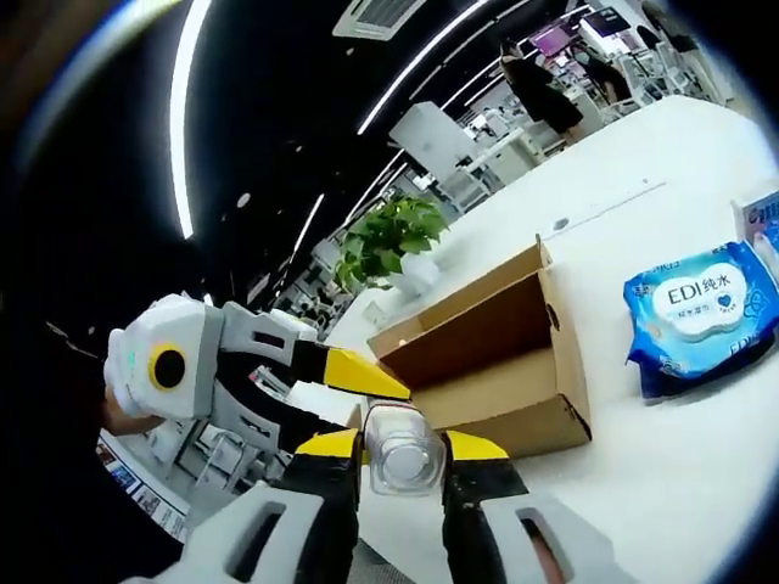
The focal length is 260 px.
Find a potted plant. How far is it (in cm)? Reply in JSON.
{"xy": [385, 246], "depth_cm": 68.5}
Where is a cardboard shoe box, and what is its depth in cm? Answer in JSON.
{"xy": [488, 361], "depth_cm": 34.3}
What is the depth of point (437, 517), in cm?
21.0
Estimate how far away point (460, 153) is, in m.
4.567
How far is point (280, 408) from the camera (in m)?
0.144
